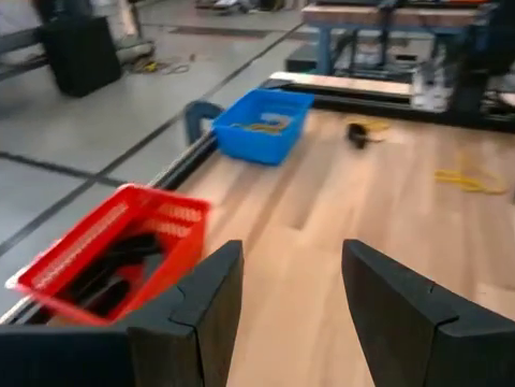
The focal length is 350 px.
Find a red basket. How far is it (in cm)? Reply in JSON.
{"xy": [142, 210], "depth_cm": 39.0}
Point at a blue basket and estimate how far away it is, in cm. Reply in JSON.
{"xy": [252, 145], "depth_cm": 49.2}
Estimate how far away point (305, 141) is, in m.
0.563
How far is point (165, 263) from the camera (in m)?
0.292
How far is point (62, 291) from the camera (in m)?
0.317
